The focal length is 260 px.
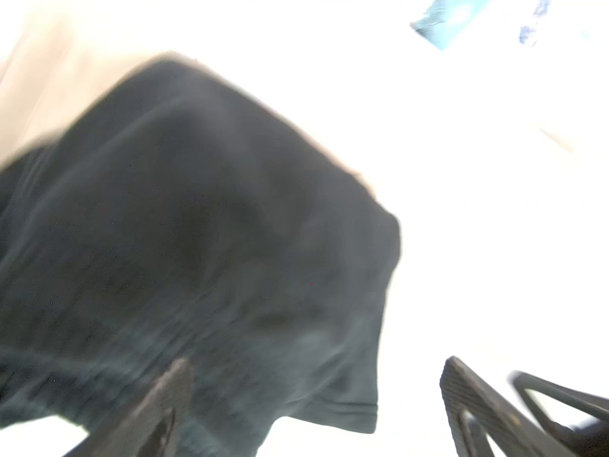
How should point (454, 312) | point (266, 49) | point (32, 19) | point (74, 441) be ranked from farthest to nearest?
point (454, 312) > point (266, 49) > point (32, 19) > point (74, 441)

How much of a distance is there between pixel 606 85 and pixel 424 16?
38.1 centimetres

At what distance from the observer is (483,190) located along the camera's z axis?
433 millimetres

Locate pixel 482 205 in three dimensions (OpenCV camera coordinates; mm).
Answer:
(304, -38, 424)

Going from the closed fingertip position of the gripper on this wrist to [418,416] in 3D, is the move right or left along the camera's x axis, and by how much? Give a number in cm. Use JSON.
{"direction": "right", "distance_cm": 13.1}

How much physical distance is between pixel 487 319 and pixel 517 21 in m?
0.439

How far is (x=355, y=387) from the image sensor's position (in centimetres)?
22.3

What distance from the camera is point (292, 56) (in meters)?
0.308

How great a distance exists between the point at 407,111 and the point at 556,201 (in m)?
0.441

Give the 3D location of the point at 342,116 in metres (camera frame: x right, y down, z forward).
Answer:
(0.050, -0.136, 0.327)

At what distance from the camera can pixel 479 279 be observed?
38.8cm

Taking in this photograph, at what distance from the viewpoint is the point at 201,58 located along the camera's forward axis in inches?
10.23

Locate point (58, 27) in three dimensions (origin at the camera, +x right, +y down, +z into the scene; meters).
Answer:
(-0.200, -0.153, 0.214)

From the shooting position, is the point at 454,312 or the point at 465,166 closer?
the point at 454,312

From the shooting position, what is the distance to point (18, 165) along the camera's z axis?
159 mm

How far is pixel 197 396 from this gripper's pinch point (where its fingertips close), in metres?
0.107

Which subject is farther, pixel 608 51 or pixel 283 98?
pixel 608 51

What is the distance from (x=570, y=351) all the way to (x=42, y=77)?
811 mm

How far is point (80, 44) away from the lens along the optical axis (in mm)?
219

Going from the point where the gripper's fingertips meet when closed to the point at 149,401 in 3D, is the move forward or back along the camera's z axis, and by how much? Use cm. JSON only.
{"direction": "back", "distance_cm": 2.0}

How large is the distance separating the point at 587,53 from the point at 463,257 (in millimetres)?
399

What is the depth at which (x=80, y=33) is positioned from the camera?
0.220 meters

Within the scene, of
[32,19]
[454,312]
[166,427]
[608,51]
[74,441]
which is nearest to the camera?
[166,427]

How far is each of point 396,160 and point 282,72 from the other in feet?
0.606

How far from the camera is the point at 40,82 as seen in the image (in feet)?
0.667

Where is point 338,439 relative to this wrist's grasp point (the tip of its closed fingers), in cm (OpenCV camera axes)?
(3.1, 14.4, 16.0)

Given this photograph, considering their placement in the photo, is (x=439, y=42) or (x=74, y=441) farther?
(x=439, y=42)
